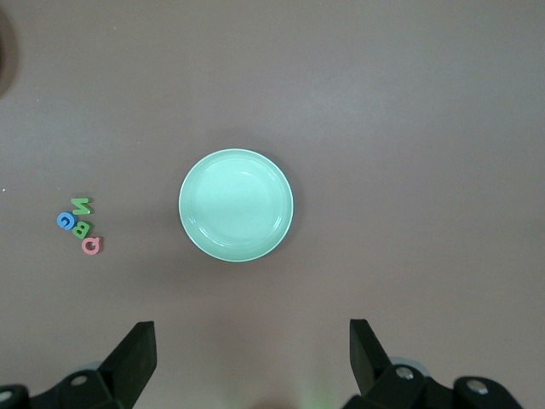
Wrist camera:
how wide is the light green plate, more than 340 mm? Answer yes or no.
No
